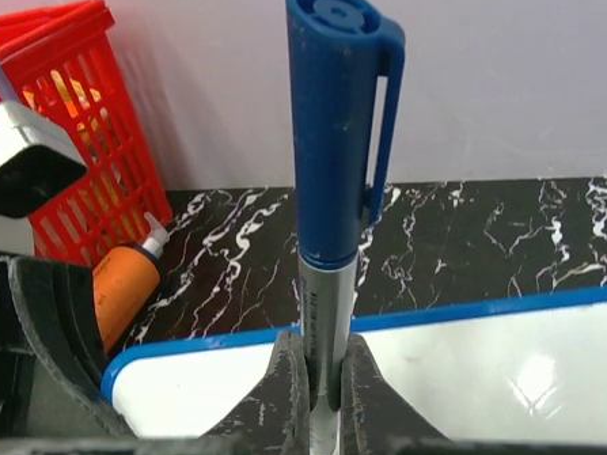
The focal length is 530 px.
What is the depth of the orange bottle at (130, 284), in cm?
48.7
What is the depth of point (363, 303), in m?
0.450
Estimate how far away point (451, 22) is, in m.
0.440
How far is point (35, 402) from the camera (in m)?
0.211
